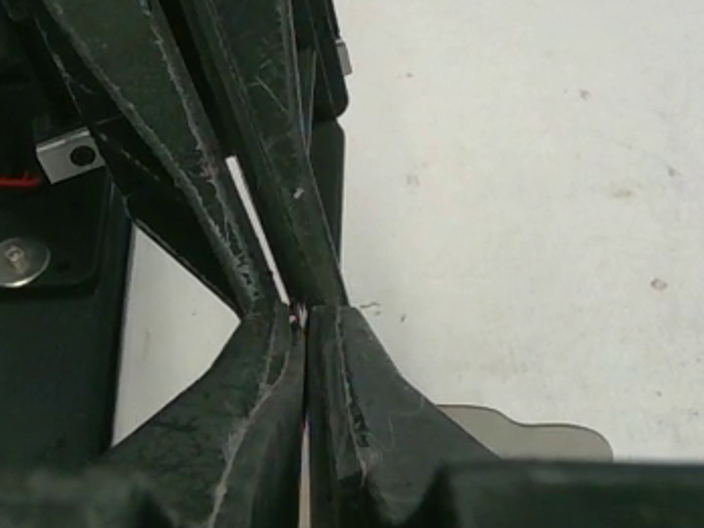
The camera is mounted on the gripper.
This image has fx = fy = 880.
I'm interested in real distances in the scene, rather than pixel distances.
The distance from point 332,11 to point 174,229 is 64 mm.
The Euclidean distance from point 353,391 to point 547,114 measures 402 mm.
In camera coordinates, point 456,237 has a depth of 420 mm.
